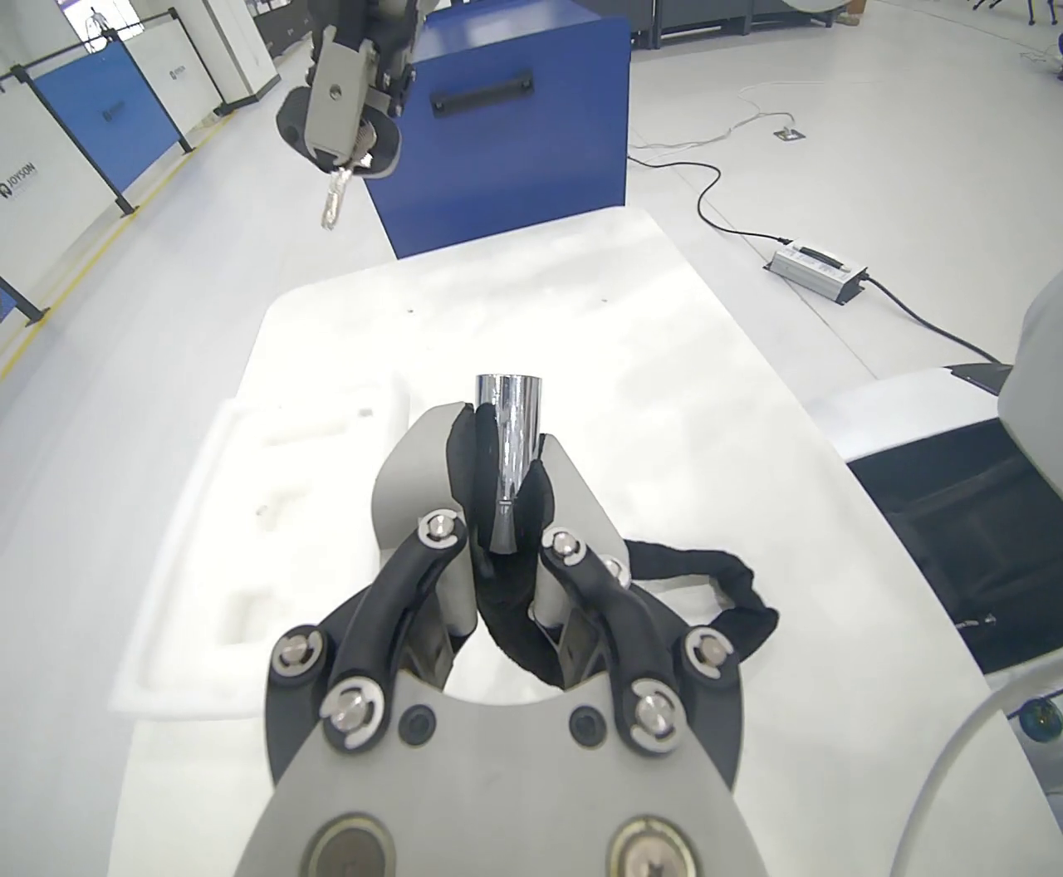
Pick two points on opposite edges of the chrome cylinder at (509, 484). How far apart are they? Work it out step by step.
Actual size ≈ 4.8 cm
Opposite edges: (509, 374), (509, 552)
Size in the image = 552 - 374 = 178 px
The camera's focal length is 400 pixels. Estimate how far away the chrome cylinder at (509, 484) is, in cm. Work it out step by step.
Distance = focal length · actual size / size in the image = 400 · 4.8 / 178 = 10.8 cm
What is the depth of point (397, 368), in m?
0.479
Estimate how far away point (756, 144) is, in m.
1.880
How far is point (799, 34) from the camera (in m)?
2.848
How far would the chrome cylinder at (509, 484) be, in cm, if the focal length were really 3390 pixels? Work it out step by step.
Distance = focal length · actual size / size in the image = 3390 · 4.8 / 178 = 91.4 cm
